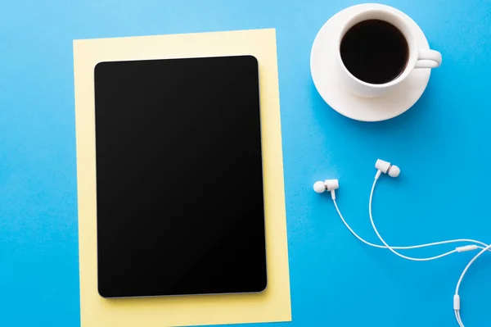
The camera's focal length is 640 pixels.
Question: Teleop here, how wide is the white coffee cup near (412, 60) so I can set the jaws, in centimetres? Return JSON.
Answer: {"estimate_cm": 8}

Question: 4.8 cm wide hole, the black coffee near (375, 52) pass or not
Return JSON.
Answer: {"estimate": false}

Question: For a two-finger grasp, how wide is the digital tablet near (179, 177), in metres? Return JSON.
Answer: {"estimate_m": 0.17}

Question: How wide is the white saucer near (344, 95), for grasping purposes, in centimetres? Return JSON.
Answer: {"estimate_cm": 12}

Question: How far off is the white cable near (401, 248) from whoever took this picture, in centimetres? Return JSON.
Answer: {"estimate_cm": 67}

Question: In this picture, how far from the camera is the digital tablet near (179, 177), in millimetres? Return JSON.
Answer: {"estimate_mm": 674}

